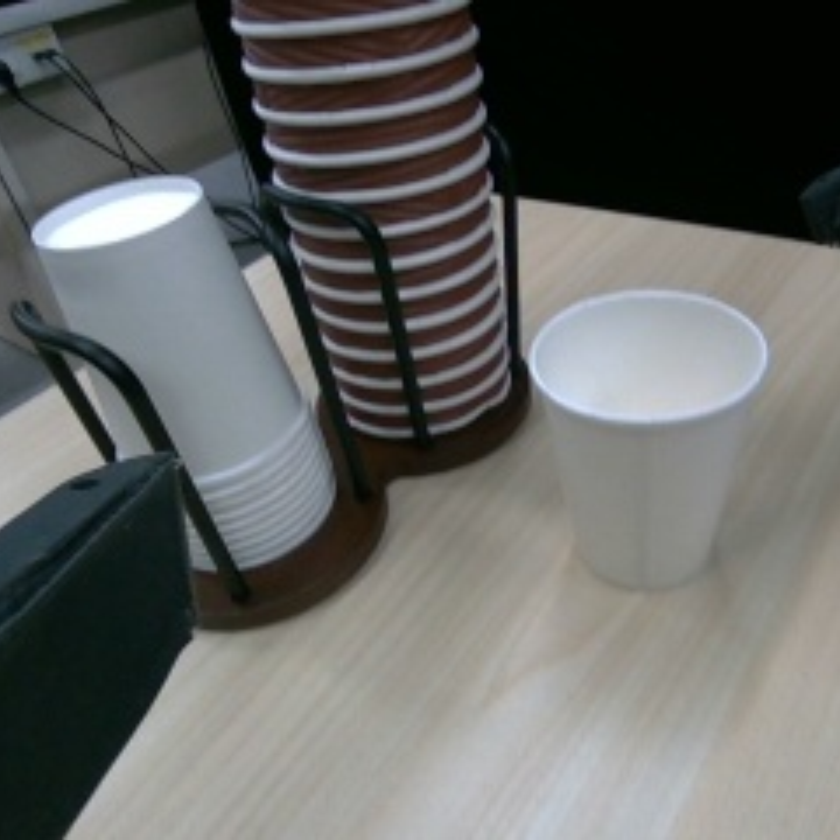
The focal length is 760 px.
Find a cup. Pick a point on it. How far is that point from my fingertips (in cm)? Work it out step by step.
Where the fingertips would meet: at (562, 471), depth ≈ 11.4 cm
Cup: at (649, 428), depth ≈ 22.2 cm
Forward = object depth − fingertip depth = 22.2 − 11.4 = 10.8 cm
Right of the fingertips ≈ 3.5 cm
Down from the fingertips ≈ -0.5 cm
Total distance = √(forward² + right² + down²) = √(10.8² + 3.5² + (-0.5)²) = 11.4 cm
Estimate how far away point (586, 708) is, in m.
0.249
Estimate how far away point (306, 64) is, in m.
0.254
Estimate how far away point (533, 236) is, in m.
0.528
